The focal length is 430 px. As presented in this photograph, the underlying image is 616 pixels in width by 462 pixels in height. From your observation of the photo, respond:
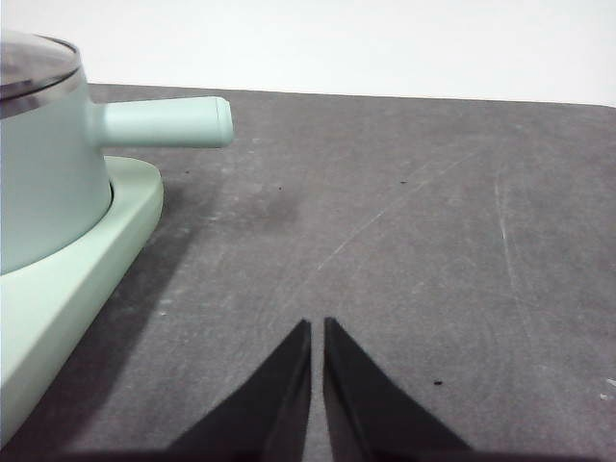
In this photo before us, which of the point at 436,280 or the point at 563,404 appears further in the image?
the point at 436,280

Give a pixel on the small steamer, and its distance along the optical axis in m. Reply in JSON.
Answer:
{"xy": [44, 165], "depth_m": 0.225}

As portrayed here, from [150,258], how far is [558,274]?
311 millimetres

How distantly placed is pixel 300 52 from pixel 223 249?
429 millimetres

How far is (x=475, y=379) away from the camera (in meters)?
0.250

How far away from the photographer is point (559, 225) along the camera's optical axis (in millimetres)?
391

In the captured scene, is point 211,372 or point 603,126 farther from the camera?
point 603,126

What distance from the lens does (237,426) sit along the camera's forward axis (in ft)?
0.236

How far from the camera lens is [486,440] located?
221 mm

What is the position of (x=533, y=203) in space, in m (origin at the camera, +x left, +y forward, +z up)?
(-0.211, 0.423, 0.025)

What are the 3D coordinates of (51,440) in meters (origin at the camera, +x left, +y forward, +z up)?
(0.129, 0.212, -0.103)

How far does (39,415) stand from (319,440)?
144mm

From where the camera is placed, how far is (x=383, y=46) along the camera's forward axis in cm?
64.9

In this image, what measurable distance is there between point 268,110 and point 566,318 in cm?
46.6

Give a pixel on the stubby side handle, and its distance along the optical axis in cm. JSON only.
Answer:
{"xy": [165, 123], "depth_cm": 26.3}

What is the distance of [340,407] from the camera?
9.1 centimetres

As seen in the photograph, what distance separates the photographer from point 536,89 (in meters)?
0.664

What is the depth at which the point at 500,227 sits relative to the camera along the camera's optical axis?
1.261 ft

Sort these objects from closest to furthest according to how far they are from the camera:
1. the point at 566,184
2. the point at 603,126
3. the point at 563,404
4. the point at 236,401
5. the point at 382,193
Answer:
the point at 236,401, the point at 563,404, the point at 382,193, the point at 566,184, the point at 603,126
